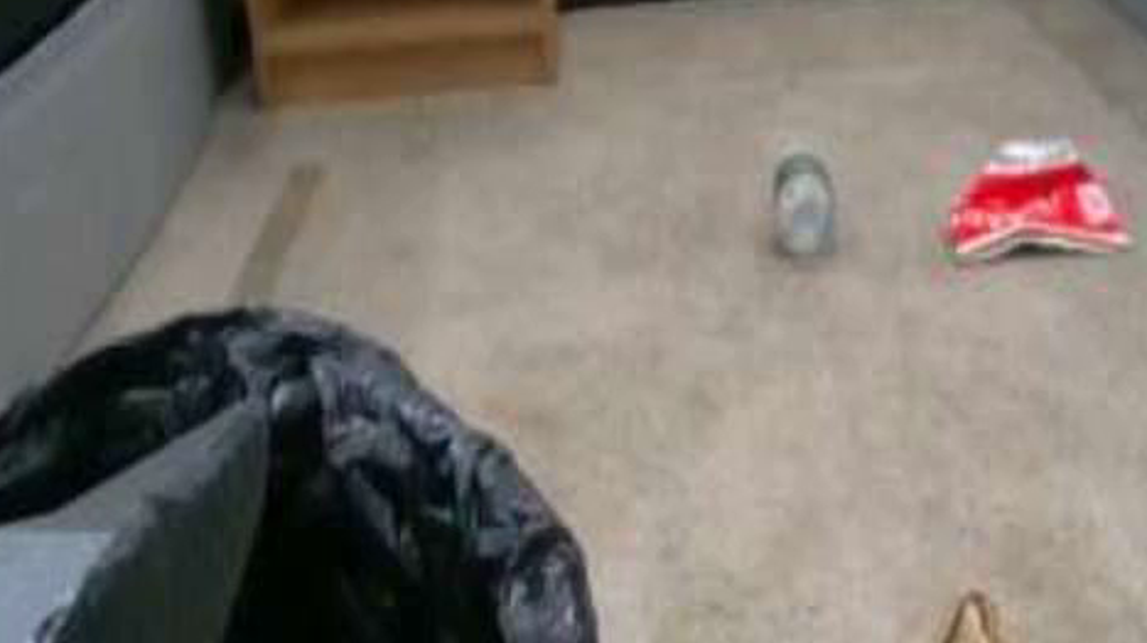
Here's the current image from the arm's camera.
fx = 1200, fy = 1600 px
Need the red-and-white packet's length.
approx. 15.1 cm
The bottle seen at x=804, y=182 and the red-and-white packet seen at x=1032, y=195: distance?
approx. 22.3 cm
